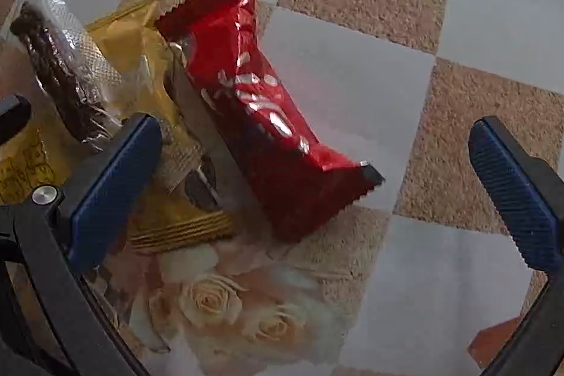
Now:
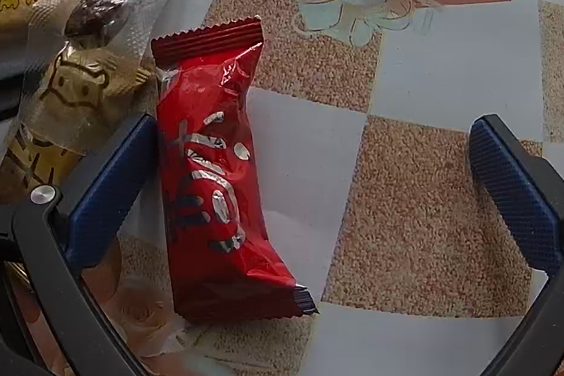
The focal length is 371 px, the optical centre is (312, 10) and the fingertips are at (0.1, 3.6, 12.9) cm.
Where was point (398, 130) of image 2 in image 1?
[460, 72]
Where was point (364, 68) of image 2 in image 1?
[434, 17]
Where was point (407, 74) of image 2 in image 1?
[468, 25]
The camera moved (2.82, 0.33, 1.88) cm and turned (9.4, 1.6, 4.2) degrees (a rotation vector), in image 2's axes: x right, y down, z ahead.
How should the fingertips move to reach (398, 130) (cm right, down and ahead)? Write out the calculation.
Same point in image 1: (460, 72)
Lens distortion: too large to triangulate
Depth by eye ≈ 11.1 cm
Right of the camera ≈ 2.7 cm
Down from the camera ≈ 3.8 cm
Offset = (right, down, depth) − fingertips = (2.7, 3.8, 11.1) − (0.1, 3.6, 12.9) = (2.6, 0.2, -1.8) cm
Between the fingers? maybe
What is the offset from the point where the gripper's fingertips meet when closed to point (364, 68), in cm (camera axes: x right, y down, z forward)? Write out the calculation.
Same point in image 1: (434, 17)
Lens distortion: small
Corrected for the turn = (434, 17) rotated by (-9.4, -1.6, -4.2) degrees = (427, 70)
Disparity in x = 427 − 364 = 63 px
Pixels from centre = 427 − 312 = 115 px
Depth = (focal length × move right − pixels from centre × move ahead) ÷ disparity = (371 × 2.82 − 115 × 1.88) ÷ 63 = (1046.22 − 216.2) ÷ 63 = 830.02 ÷ 63 = 13.2 cm
Right of the camera = (x − centre x) × depth ÷ focal length = (364 − 312) × 13.2 ÷ 371 = 1.9 cm
Down from the camera = (y − centre y) × depth ÷ focal length = (68 − 10) × 13.2 ÷ 371 = 2.1 cm
Offset = (right, down, depth) − fingertips = (1.9, 2.1, 13.2) − (0.1, 3.6, 12.9) = (1.8, -1.5, 0.3) cm
Between the fingers? maybe
